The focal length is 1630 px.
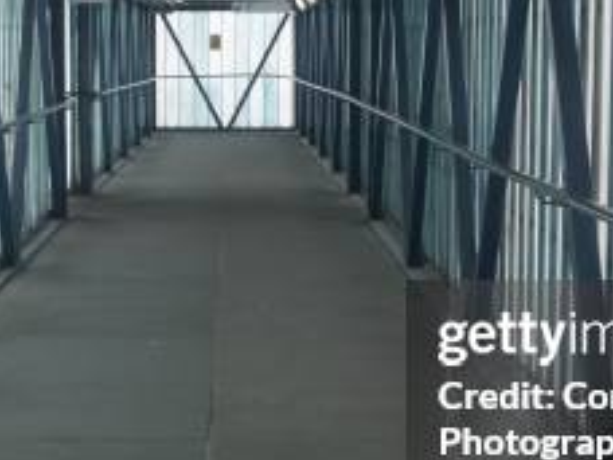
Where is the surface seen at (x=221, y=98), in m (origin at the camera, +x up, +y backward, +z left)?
(2.74, -33.73, 1.76)

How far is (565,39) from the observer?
6.47m

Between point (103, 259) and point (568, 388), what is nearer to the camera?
point (568, 388)

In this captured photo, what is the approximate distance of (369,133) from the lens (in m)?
15.9

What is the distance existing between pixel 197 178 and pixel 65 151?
13.6 ft

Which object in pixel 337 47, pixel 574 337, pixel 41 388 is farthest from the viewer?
pixel 337 47

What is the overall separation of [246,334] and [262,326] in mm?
283

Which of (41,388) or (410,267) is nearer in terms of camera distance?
(41,388)

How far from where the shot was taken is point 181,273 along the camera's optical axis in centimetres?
1185

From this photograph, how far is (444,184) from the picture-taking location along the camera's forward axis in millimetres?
11820

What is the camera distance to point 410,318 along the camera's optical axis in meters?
10.1

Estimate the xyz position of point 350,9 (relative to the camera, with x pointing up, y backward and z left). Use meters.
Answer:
(2.58, -19.04, -0.52)

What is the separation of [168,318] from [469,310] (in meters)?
2.16

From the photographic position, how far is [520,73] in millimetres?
7661

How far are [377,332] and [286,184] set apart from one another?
9.93 meters

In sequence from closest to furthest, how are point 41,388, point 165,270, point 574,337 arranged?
point 574,337, point 41,388, point 165,270

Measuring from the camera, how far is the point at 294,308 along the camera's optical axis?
10.4m

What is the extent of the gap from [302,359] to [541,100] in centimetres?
191

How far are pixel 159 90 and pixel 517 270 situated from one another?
25.1 m

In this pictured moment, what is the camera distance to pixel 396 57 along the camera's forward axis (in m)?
13.9

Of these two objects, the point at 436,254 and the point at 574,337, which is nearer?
the point at 574,337

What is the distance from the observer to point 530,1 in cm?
802

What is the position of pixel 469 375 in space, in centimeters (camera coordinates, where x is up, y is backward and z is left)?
(-76, -860, -85)
